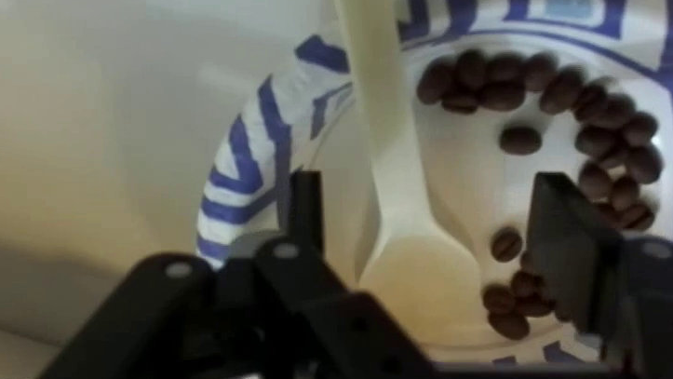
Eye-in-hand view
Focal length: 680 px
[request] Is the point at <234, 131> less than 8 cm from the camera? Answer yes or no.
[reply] No.
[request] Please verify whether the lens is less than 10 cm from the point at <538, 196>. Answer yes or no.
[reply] No.
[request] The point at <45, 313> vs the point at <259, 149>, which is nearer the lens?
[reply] The point at <259, 149> is closer to the camera.
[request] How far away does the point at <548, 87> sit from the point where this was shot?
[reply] Depth: 18 cm.
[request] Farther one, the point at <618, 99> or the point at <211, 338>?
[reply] the point at <618, 99>
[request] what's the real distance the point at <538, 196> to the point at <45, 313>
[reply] 16 cm or so.
